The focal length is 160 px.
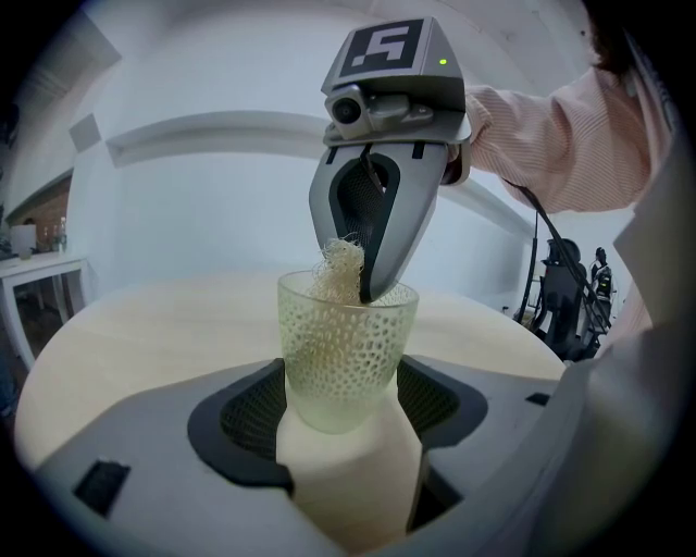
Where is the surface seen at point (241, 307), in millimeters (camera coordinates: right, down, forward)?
(-195, 57, 271)

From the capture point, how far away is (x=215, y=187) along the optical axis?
0.654 m

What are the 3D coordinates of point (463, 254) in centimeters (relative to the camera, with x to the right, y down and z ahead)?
(95.9, -18.8, 118.0)

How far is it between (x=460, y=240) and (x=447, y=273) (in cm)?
29.1

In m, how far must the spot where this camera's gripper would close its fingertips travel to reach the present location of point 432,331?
0.261

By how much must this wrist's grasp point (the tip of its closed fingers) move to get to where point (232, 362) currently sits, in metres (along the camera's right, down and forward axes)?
(-0.128, 0.037, 0.029)

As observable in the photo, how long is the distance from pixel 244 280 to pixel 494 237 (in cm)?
199.2

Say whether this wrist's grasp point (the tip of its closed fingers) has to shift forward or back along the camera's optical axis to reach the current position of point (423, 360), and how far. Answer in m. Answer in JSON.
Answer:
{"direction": "back", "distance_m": 0.059}

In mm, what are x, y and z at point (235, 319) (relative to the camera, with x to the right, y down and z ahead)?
(-178, 68, 227)

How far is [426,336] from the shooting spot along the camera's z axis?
28.1cm

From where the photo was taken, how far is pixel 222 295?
304mm

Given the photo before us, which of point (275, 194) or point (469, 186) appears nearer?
point (275, 194)

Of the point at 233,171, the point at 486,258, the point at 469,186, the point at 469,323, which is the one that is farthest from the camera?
the point at 486,258

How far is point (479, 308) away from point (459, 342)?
12.68 inches

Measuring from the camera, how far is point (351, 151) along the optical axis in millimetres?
114

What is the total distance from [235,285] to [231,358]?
288 millimetres

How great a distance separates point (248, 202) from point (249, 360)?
84.0 cm

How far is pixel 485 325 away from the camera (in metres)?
0.347

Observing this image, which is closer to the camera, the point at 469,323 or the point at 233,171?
the point at 469,323

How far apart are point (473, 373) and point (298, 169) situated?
98.1 cm

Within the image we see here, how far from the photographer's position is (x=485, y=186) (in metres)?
0.984

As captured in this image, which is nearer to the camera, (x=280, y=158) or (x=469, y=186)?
(x=280, y=158)

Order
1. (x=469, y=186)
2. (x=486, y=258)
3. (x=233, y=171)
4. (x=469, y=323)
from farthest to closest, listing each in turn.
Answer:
1. (x=486, y=258)
2. (x=469, y=186)
3. (x=233, y=171)
4. (x=469, y=323)

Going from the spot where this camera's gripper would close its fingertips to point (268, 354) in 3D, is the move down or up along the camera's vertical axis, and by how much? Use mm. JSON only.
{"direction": "down", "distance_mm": 36}

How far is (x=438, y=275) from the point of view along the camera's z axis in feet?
3.722

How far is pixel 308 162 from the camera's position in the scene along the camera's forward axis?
2.500ft

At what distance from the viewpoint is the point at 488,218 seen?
1215mm
